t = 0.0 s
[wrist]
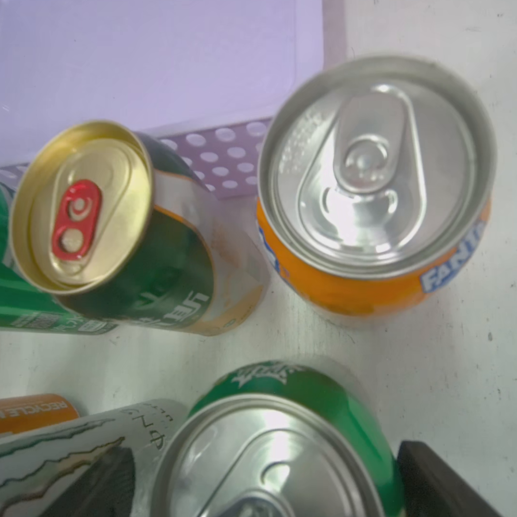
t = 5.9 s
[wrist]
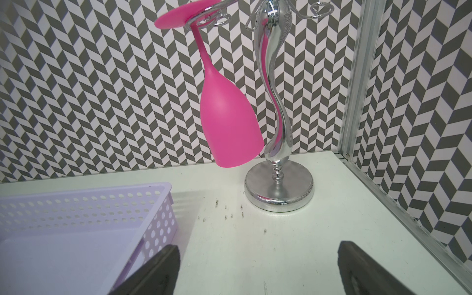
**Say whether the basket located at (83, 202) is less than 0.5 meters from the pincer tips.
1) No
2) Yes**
2) Yes

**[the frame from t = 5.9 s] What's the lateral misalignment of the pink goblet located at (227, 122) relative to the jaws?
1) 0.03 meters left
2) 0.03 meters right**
1) 0.03 meters left

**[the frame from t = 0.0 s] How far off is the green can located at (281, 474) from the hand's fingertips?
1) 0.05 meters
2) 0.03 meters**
2) 0.03 meters

